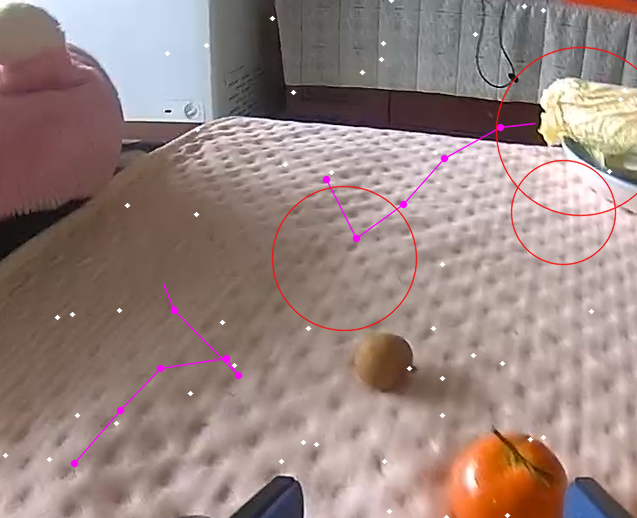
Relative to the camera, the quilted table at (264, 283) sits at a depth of 35.4 cm.
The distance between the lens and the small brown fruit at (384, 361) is 26.8 cm.
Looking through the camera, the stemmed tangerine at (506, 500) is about 18.7 cm away.
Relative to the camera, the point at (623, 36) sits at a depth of 154.2 cm.
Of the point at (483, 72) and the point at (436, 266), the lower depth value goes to the point at (436, 266).
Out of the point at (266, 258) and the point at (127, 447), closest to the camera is the point at (127, 447).
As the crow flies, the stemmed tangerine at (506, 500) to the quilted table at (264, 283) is 20.0 cm.
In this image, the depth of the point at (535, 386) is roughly 27.2 cm.
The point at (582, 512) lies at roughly 12.0 cm from the camera.
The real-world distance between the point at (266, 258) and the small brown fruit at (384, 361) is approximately 13.1 cm.
